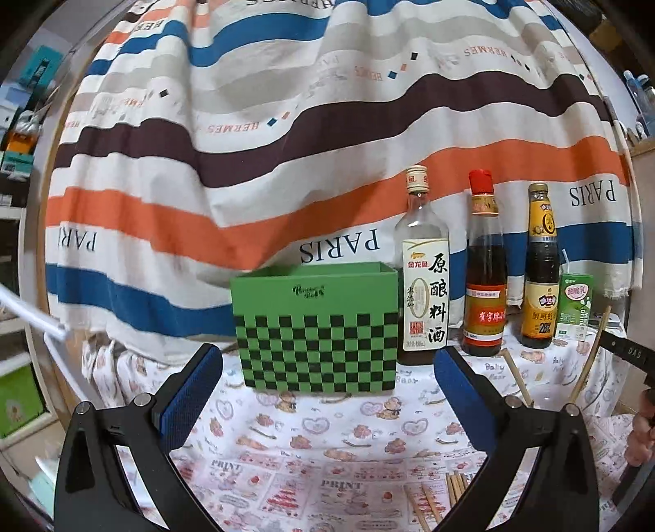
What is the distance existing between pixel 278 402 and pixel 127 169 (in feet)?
1.390

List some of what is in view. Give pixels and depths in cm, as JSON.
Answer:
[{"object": "table", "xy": [328, 442], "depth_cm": 28.8}, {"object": "red-capped bottle", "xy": [484, 278], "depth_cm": 28.4}, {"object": "yellow-labelled dark bottle", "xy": [540, 278], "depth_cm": 26.2}, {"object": "striped cloth", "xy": [287, 143], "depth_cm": 28.6}]

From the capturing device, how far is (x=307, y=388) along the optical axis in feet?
0.857

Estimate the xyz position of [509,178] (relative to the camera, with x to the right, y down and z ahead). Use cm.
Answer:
(27.0, -14.0, 28.0)

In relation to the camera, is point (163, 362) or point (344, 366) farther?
point (163, 362)

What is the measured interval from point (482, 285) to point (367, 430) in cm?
24.5

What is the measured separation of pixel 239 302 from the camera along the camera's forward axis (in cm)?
25.6

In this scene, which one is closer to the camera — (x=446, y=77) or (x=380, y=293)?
(x=380, y=293)

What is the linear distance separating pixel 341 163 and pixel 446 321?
0.247 m

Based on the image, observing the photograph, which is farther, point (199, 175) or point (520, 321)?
point (520, 321)

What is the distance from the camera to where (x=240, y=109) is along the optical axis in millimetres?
339

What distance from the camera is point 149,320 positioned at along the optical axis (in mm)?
302

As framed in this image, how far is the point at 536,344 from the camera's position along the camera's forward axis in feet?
0.875

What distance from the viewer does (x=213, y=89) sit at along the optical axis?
322 mm

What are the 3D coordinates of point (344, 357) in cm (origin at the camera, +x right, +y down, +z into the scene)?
(1.9, 8.8, 25.2)

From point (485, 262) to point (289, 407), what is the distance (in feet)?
1.043

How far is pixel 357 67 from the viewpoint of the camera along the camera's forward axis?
26.9cm

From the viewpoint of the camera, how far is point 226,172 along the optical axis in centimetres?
33.2
